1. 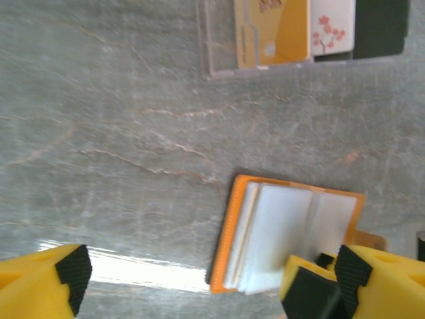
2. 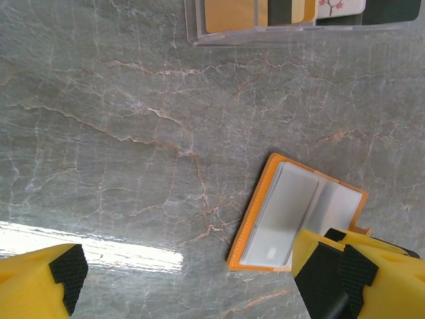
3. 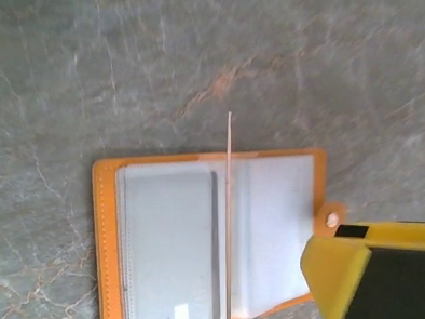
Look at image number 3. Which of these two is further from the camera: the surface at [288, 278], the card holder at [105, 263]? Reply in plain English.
Given the surface at [288, 278] and the card holder at [105, 263], the farther one from the lens is the surface at [288, 278].
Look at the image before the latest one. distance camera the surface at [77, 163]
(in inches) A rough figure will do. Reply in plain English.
The surface at [77, 163] lies at roughly 6 in from the camera.
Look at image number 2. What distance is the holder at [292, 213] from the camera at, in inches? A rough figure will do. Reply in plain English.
The holder at [292, 213] is at a depth of 9 in.
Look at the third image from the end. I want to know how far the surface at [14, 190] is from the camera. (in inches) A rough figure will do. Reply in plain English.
In camera coordinates, the surface at [14, 190] has a depth of 6 in.
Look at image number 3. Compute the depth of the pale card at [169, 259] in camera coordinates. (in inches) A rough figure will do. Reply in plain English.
Relative to the camera, the pale card at [169, 259] sits at a depth of 8 in.
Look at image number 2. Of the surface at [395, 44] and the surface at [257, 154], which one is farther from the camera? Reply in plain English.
Of the surface at [257, 154] and the surface at [395, 44], the camera is farther from the surface at [395, 44].
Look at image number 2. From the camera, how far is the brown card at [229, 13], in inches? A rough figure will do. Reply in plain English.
The brown card at [229, 13] lies at roughly 6 in from the camera.
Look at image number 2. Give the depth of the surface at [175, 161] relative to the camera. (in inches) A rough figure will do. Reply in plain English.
The camera depth at the surface at [175, 161] is 7 in.
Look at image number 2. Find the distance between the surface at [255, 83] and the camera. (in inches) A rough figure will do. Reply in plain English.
The camera sees the surface at [255, 83] at a depth of 8 in.
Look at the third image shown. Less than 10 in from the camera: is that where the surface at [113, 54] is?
yes
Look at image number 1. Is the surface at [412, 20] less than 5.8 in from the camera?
no
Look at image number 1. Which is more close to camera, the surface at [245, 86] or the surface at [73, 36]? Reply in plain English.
Of the surface at [245, 86] and the surface at [73, 36], the camera is closer to the surface at [73, 36].
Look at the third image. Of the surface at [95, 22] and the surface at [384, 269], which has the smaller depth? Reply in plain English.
For the surface at [95, 22] versus the surface at [384, 269], closer to the camera is the surface at [384, 269].
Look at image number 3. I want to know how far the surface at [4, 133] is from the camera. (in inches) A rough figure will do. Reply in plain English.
The depth of the surface at [4, 133] is 7 in.
